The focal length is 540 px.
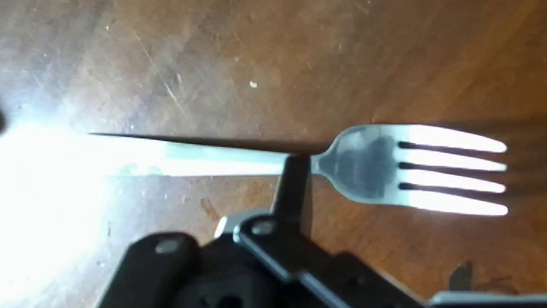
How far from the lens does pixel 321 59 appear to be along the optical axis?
0.193m

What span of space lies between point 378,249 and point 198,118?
8.9cm

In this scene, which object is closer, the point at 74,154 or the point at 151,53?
the point at 151,53

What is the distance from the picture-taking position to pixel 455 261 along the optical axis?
17.5 cm

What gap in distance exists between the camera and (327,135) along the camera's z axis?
19.6 centimetres

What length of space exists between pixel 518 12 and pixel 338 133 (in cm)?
7.3

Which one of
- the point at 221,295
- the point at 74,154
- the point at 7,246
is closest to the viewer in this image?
the point at 221,295

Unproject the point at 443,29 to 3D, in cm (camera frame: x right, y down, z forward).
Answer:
(5.5, -4.0, 16.9)

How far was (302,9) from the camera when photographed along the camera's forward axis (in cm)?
19.5

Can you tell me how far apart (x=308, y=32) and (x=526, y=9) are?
7.6 cm

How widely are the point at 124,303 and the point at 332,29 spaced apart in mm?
123

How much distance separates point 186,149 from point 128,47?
0.170 feet

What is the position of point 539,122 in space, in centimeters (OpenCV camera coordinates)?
(8.2, -0.9, 15.7)

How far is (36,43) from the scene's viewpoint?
26.6cm

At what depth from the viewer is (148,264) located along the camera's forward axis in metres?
0.109

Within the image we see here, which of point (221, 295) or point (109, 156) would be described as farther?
point (109, 156)

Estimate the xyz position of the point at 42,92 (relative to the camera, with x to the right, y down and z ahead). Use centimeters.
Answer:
(-10.5, -2.9, 26.7)

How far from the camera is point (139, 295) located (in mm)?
101

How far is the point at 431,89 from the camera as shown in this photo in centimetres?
17.4

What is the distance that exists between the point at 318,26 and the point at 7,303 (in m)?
0.211

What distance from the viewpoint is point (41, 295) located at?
0.917ft

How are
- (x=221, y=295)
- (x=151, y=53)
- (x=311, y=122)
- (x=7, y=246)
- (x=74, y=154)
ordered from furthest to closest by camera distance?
(x=7, y=246), (x=74, y=154), (x=151, y=53), (x=311, y=122), (x=221, y=295)

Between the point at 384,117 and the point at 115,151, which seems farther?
the point at 115,151
